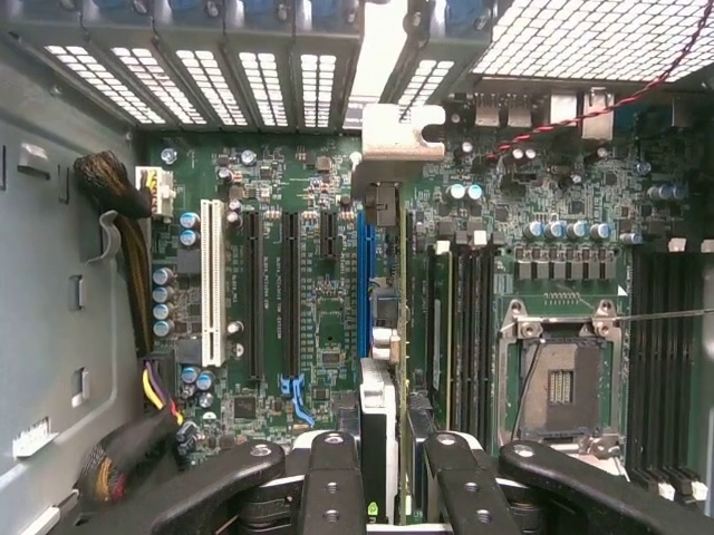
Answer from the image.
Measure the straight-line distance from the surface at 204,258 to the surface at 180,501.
6.2 inches
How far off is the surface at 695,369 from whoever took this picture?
10.5 inches
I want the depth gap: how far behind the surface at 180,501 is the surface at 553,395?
6.9 inches
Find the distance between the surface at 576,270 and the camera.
9.8 inches
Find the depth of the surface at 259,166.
9.4 inches
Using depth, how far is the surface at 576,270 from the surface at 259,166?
7.4 inches
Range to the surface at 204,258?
8.8 inches
